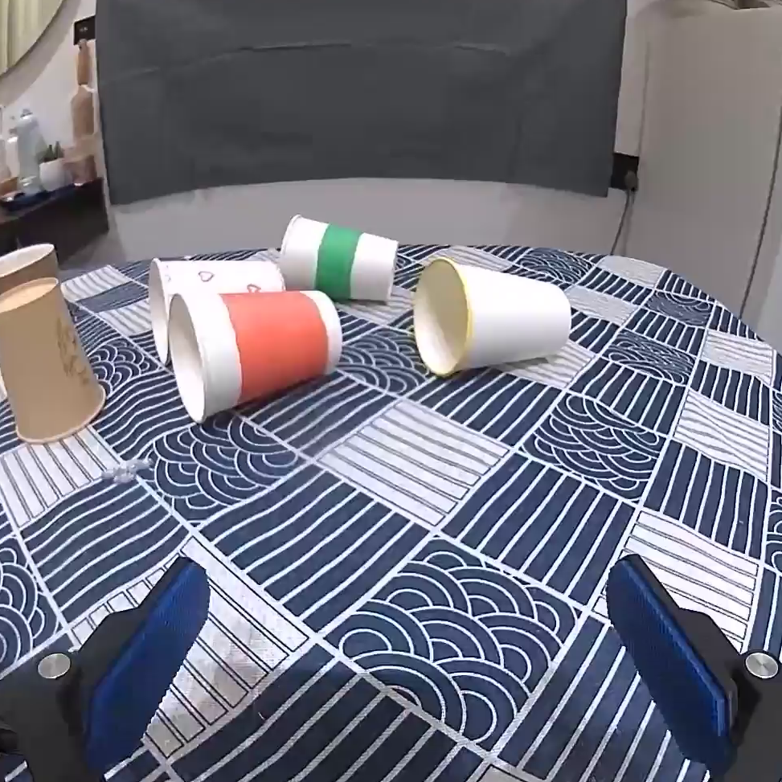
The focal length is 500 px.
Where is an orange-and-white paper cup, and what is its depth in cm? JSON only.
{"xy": [239, 350], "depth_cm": 24.8}
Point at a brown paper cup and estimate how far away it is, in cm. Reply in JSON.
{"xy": [56, 397], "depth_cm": 24.7}
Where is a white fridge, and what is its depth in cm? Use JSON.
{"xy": [779, 146], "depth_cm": 51.3}
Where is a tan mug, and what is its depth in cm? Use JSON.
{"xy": [30, 266], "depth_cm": 34.5}
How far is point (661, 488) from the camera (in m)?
0.240
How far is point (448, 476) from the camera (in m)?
0.246
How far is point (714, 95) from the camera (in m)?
0.636
